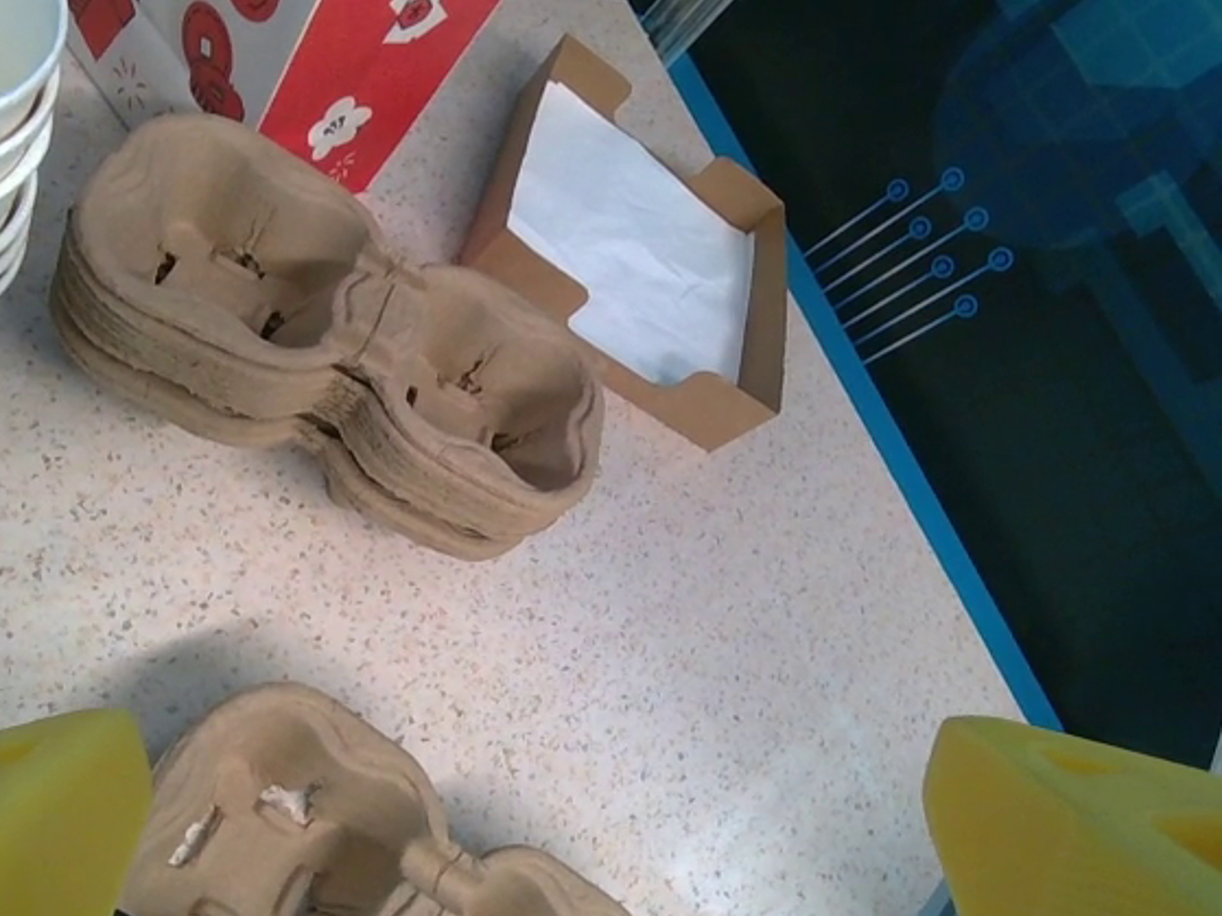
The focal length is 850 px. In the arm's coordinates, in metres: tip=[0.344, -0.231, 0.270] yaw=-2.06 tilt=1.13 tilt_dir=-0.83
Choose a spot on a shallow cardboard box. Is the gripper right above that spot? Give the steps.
Shallow cardboard box: at (705, 407)
Going straight down, the gripper lands at: (83, 888)
Gap right in the image: about 0.274 m
Gap up in the image: about 0.273 m
Image right, in the arm's axes = (cos(yaw), sin(yaw)) = (cos(-2.06), sin(-2.06)) = (-0.470, -0.883)
Image up, in the arm's axes = (-sin(yaw), cos(yaw)) = (0.883, -0.470)
Move = gap right * image right + gap up * image up = 0.274 * (-0.470, -0.883) + 0.273 * (0.883, -0.470) = (0.112, -0.370) m
New position = tip + move = (0.344, -0.231) + (0.112, -0.370) = (0.456, -0.601) m
Length of the move = sqrt(0.112^2 + (-0.370)^2) = 0.387 m
Lined up (within 0.02 m)? 0.387 >= 0.02, so no
